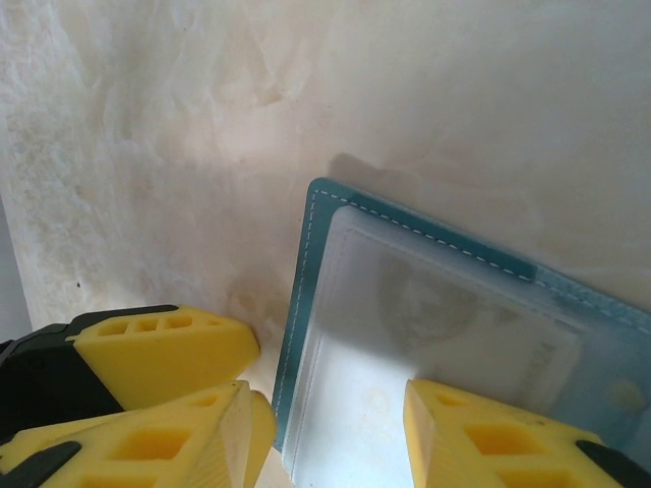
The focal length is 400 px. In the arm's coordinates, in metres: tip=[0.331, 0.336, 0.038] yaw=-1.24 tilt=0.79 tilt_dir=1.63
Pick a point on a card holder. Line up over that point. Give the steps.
Card holder: pixel (401, 297)
Going straight down, the gripper lands at: (381, 364)
Gap right in the picture ≈ 0.005 m
Gap up in the picture ≈ 0.021 m
Picture right, in the arm's axes = (cos(yaw), sin(yaw)) = (cos(-1.24), sin(-1.24)) = (0.325, -0.946)
Picture up, in the arm's axes = (-sin(yaw), cos(yaw)) = (0.946, 0.325)
Move = gap right × picture right + gap up × picture up = 0.005 × (0.325, -0.946) + 0.021 × (0.946, 0.325) = (0.021, 0.002) m
Goal = tip + move = (0.331, 0.336) + (0.021, 0.002) = (0.352, 0.338) m
Distance to move = √(0.021² + 0.002²) = 0.021 m
Already lined up (within 0.02 m)? 0.021 ≥ 0.02, so no
